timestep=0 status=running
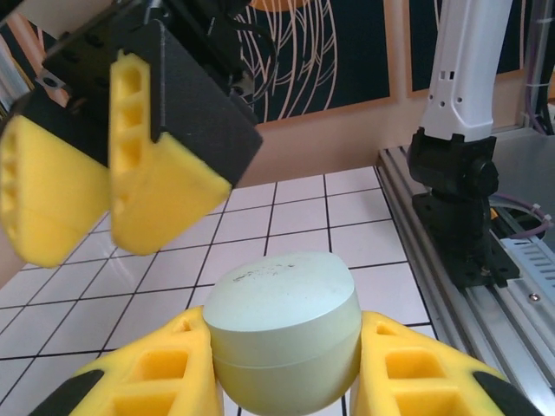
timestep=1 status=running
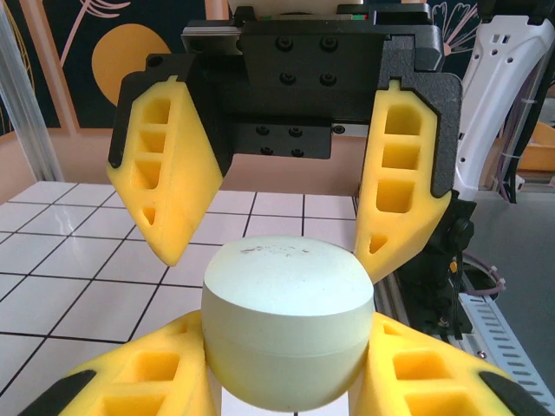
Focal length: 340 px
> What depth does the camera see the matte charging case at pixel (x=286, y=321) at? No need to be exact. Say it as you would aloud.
six centimetres
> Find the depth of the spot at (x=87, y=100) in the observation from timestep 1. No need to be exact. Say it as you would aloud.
seventy-two centimetres
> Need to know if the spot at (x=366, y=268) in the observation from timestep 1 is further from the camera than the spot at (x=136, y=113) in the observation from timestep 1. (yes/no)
no
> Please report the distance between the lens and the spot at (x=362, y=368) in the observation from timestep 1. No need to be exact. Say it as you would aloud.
seven centimetres
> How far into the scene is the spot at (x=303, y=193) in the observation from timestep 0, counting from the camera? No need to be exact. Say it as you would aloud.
sixty-six centimetres
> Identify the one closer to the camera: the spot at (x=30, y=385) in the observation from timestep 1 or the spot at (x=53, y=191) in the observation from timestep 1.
the spot at (x=30, y=385) in the observation from timestep 1
